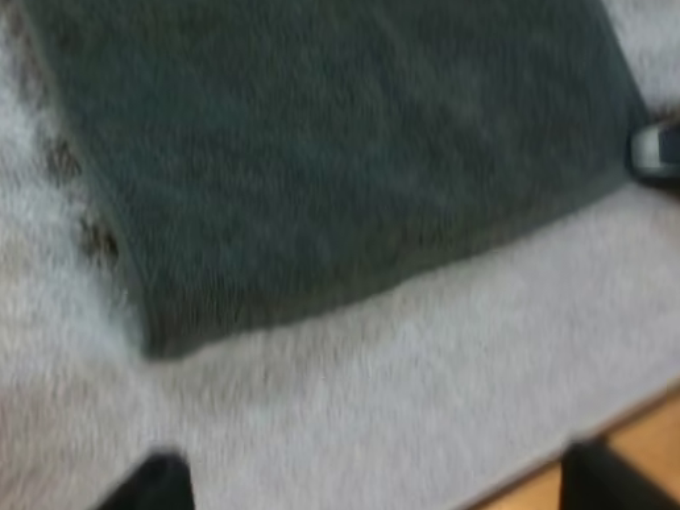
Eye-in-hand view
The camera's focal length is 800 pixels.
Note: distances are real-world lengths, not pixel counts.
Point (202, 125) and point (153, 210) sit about 4.1 cm from each other.
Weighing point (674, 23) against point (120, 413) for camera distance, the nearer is point (120, 413).
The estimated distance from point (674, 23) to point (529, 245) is 17.3 cm.
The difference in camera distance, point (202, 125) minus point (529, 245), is -7.5 cm.
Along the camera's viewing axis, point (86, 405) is 26.5 cm out.
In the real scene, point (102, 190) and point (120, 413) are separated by 7.6 cm, point to point.
